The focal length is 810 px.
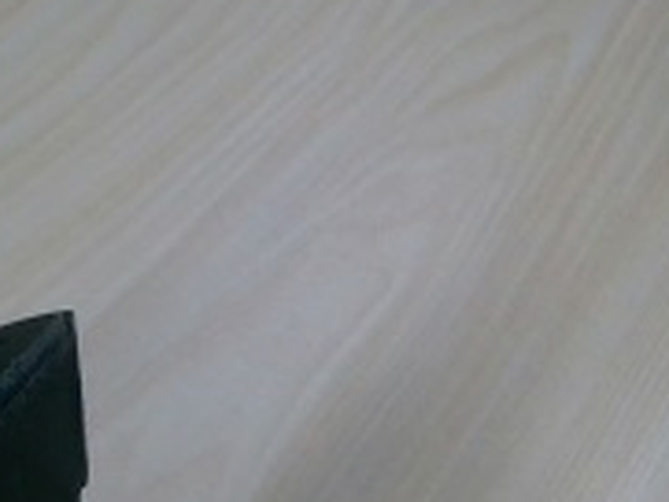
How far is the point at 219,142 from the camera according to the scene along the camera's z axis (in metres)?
0.27

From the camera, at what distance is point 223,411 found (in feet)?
0.71

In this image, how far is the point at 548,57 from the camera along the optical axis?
0.987 feet

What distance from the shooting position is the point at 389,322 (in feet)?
0.78

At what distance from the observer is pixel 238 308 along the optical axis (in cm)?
23.5

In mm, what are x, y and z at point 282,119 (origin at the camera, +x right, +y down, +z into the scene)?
(-17, -44, 276)

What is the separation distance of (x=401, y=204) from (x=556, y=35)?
0.10m

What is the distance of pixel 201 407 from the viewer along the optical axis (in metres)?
0.22

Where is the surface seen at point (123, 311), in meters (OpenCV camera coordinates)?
(-0.061, 0.018, 0.232)

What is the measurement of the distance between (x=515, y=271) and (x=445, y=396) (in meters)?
0.05

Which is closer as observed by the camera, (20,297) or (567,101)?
(20,297)

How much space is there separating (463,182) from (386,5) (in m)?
0.09

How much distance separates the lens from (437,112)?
0.926 feet

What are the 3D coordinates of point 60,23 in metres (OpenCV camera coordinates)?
(-0.099, -0.082, 0.294)

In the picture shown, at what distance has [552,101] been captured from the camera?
0.948 feet

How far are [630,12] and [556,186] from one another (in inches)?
3.74

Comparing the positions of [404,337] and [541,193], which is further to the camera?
[541,193]

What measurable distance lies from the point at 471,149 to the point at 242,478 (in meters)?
0.14

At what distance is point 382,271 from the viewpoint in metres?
0.24

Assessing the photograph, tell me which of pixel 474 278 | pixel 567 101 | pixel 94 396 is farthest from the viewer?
pixel 567 101

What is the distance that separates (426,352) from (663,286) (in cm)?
8.0

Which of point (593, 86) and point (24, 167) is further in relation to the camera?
point (593, 86)

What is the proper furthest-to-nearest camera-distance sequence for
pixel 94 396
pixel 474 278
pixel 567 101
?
pixel 567 101 → pixel 474 278 → pixel 94 396
